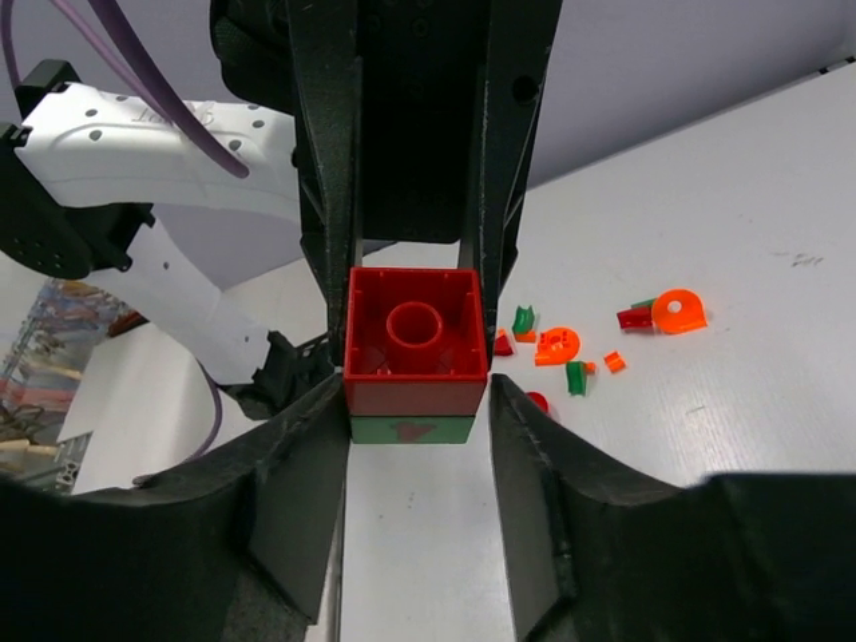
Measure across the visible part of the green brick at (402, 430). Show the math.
Actual size ≈ 3.1 cm
Endpoints: (352, 430), (470, 430)
Size in the image = 470 - 352 = 118 px
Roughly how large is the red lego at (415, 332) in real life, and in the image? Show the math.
Actual size ≈ 3.6 cm
Endpoints: (414, 415), (417, 269)
Size in the image = √((417 - 414)² + (415 - 269)²) = 146 px
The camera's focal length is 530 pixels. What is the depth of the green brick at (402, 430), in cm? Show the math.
Distance = focal length × actual size / size in the image = 530 × 3.1 / 118 = 13.9 cm
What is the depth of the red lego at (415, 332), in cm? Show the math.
Distance = focal length × actual size / size in the image = 530 × 3.6 / 146 = 13.1 cm
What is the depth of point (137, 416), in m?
0.86
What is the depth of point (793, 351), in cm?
46.9
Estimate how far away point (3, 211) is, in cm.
34.1
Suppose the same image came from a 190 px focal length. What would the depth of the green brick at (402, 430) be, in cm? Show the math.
Distance = focal length × actual size / size in the image = 190 × 3.1 / 118 = 5.0 cm
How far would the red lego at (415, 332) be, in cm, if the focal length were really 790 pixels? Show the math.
Distance = focal length × actual size / size in the image = 790 × 3.6 / 146 = 19.5 cm
